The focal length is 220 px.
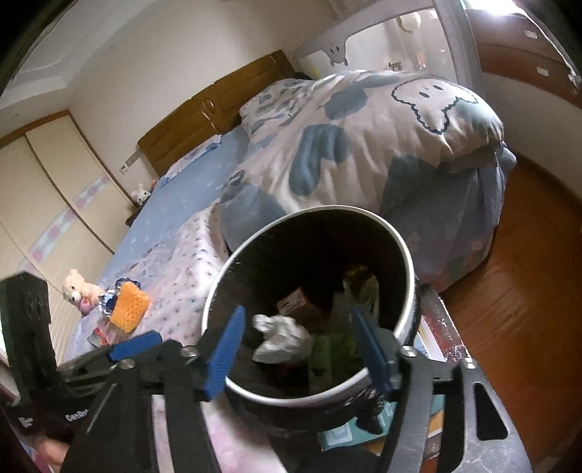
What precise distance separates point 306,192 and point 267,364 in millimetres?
238

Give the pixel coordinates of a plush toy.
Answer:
(79, 289)

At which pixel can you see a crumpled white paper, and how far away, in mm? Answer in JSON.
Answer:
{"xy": [281, 337], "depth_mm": 230}

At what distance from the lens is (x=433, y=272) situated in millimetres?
473

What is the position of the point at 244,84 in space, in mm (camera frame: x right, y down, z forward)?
(-506, -1611, 1711)

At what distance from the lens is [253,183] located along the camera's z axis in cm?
37.8

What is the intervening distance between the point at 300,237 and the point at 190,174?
143.8 centimetres

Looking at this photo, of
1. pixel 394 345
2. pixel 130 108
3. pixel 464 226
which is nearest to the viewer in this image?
pixel 394 345

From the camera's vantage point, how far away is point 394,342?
80 millimetres

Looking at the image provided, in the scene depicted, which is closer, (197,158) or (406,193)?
(406,193)

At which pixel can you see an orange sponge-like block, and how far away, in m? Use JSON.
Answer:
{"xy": [128, 306], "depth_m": 0.279}

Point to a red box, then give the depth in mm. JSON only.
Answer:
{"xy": [292, 302], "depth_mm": 297}

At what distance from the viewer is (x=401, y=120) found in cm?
27.1

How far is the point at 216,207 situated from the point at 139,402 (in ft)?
1.601

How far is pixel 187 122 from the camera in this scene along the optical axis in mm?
1820

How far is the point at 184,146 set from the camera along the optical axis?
6.399 feet

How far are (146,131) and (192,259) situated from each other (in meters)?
2.430

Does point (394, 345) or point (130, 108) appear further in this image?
point (130, 108)

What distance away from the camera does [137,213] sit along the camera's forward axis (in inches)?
76.72

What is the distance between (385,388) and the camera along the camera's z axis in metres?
0.061

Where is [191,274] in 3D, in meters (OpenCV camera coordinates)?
(-0.158, 0.037, 0.311)
